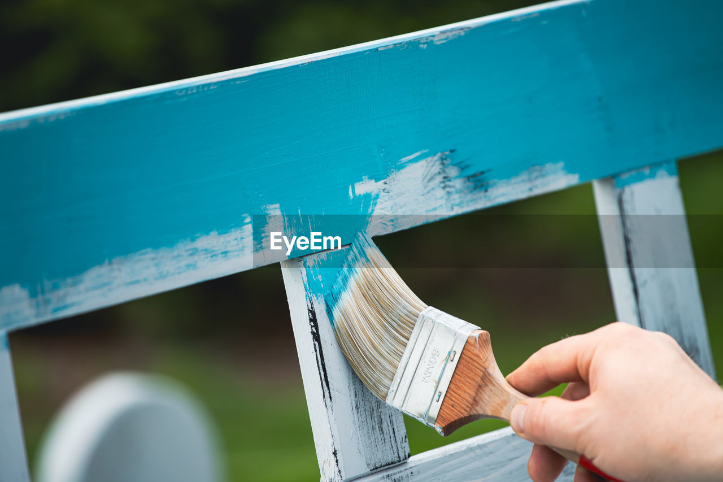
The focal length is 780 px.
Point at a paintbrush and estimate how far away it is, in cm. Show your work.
Position in the image: (418, 348)
Edge pixels: (335, 278), (613, 478)
Apparent span = sqrt((613 - 335)^2 + (478 - 278)^2) = 342 px
Actual span ≈ 16.8 cm
Depth = focal length * actual span / apparent span = 780 * 16.8 / 342 = 38.3 cm
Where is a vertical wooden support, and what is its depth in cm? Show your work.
Position in the image: (653, 257)
Edge pixels: (625, 174), (712, 376)
Apparent span = sqrt((712 - 625)^2 + (376 - 174)^2) = 220 px
Actual span ≈ 13.8 cm
Depth = focal length * actual span / apparent span = 780 * 13.8 / 220 = 48.9 cm
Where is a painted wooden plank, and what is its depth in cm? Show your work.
Position in the image: (335, 383)
Edge pixels: (296, 259), (368, 472)
Apparent span = sqrt((368 - 296)^2 + (472 - 259)^2) = 225 px
Actual span ≈ 11.5 cm
Depth = focal length * actual span / apparent span = 780 * 11.5 / 225 = 39.9 cm
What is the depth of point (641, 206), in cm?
48.7
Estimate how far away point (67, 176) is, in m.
0.353
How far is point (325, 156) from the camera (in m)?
0.402
